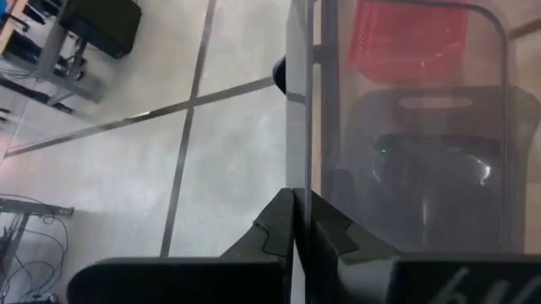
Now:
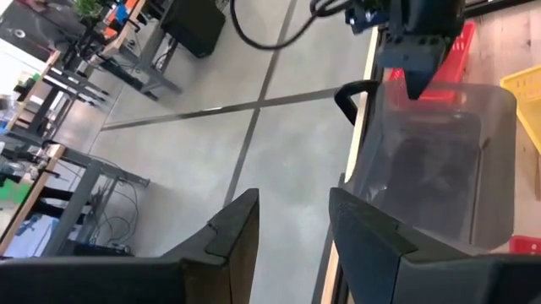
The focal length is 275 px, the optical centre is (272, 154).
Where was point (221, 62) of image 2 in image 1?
[143, 60]
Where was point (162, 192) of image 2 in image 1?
[91, 220]
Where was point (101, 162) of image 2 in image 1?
[2, 199]
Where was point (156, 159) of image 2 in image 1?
[80, 182]
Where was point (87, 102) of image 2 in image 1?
out of view
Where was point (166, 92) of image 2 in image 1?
[81, 102]
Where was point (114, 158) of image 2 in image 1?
[26, 188]
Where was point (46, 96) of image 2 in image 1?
out of view
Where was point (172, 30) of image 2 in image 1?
[76, 28]
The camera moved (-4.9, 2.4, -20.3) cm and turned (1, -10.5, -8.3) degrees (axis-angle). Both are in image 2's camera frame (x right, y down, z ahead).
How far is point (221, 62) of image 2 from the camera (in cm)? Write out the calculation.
Same point in image 1: (143, 60)
Lens distortion: small
Corrected for the turn = (143, 60) rotated by (-1, 10.5, 8.3) degrees = (214, 58)
Shift in x = 214 - 221 = -7 px, too small to triangulate
Depth ≈ 299.8 cm
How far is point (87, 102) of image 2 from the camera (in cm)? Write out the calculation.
Same point in image 1: out of view, so can't triangulate
Depth ≈ 504.9 cm
